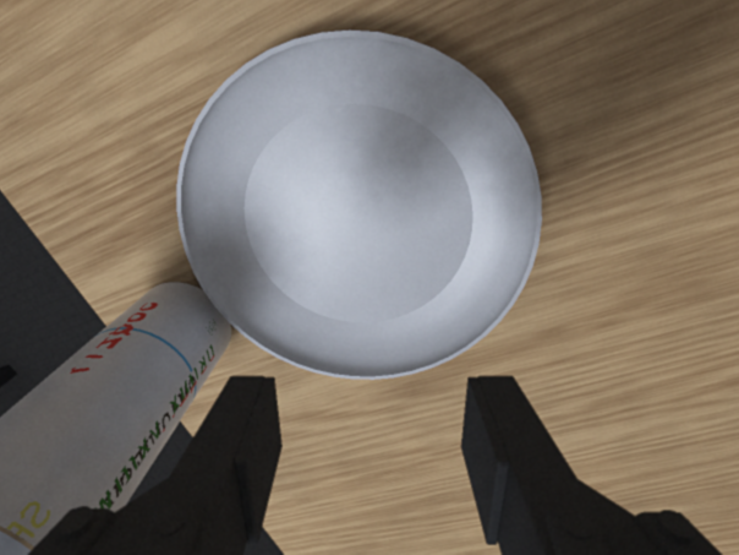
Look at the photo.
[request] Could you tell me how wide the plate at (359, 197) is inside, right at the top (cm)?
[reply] 16 cm
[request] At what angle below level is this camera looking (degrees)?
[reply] 62 degrees
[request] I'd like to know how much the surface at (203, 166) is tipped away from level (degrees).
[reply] 33 degrees
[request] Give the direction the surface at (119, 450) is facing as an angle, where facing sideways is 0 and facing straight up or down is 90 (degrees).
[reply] 0 degrees
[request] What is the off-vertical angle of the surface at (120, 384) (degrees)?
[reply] 0 degrees
